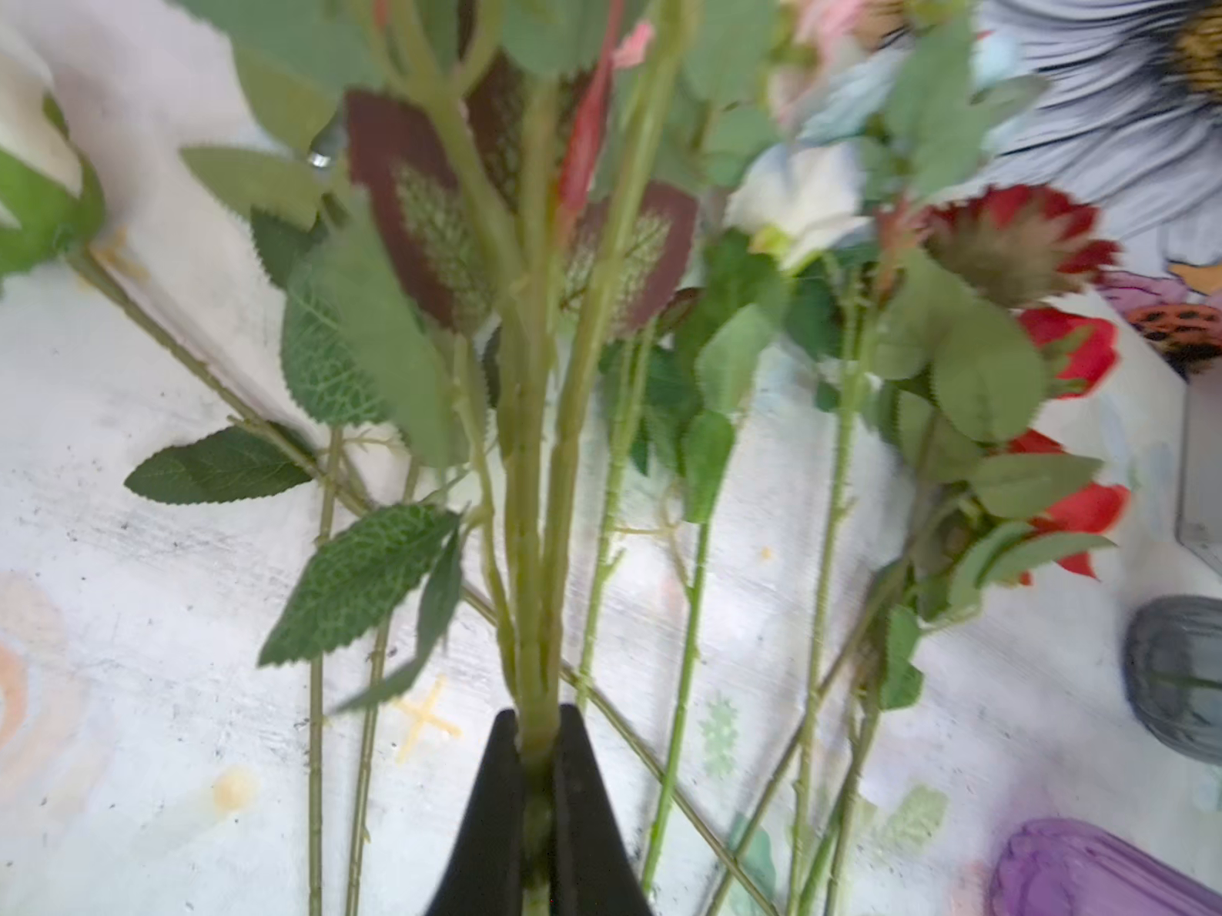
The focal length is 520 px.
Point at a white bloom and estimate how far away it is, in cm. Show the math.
Location: (797, 200)
Opposite edges: (766, 151), (828, 247)
Size in the image = √((828 − 766)² + (247 − 151)²) = 114 px
True size ≈ 5.1 cm
Depth = focal length × true size / size in the image = 520 × 5.1 / 114 = 23.3 cm
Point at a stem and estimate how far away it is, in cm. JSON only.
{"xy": [704, 533], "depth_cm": 23.7}
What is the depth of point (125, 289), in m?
0.176
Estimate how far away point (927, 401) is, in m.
0.293
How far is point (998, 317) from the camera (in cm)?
27.2
